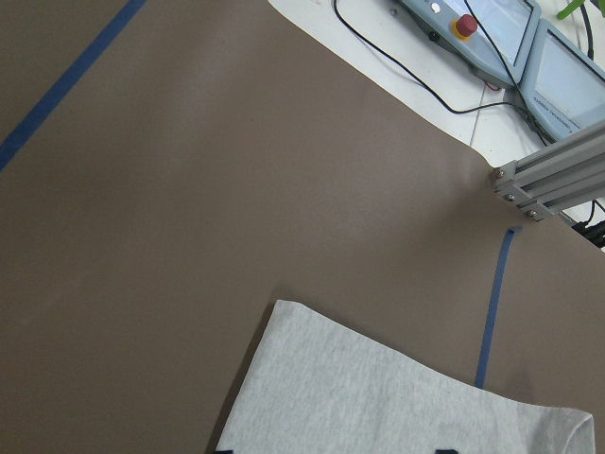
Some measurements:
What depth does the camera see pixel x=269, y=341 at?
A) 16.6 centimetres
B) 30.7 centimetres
B
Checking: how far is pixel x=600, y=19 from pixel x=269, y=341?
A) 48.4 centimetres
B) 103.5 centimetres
B
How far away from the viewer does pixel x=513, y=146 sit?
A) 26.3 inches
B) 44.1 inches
A
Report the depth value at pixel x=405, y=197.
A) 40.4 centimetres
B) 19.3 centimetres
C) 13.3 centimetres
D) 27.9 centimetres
A
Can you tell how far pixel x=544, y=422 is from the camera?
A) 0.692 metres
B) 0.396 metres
B
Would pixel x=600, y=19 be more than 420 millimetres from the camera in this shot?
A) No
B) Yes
B
